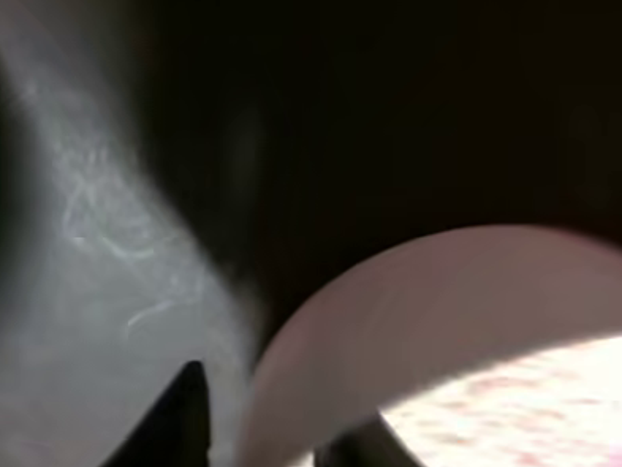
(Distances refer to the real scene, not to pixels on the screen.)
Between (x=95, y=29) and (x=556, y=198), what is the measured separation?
0.098 m

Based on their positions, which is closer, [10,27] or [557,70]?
[10,27]

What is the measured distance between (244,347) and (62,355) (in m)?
0.043

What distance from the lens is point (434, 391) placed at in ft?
0.413

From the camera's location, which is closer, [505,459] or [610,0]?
[610,0]

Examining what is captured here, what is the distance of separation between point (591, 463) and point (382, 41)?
5.38 inches

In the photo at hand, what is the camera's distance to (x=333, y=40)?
0.301ft

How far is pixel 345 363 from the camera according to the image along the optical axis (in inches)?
4.38

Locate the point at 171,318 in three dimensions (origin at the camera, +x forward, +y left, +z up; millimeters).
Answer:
(116, 32, -20)

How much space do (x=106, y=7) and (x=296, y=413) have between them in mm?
84

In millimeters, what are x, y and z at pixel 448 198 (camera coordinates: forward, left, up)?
(112, -28, 7)

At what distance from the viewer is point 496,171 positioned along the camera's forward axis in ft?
0.360

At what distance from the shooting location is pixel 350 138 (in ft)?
0.333

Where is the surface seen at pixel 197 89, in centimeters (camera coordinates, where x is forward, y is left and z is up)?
(9.2, 2.1, 2.6)

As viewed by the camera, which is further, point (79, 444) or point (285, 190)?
point (79, 444)

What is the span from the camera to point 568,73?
0.102m

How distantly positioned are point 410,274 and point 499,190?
0.025 m

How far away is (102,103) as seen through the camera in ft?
0.294

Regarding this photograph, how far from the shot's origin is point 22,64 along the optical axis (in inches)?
3.31

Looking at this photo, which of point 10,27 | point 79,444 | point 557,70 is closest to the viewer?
point 10,27

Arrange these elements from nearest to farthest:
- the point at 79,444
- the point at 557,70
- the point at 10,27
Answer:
the point at 10,27, the point at 557,70, the point at 79,444

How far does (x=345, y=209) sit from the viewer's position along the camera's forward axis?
109 millimetres

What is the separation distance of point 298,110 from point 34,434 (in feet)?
0.353
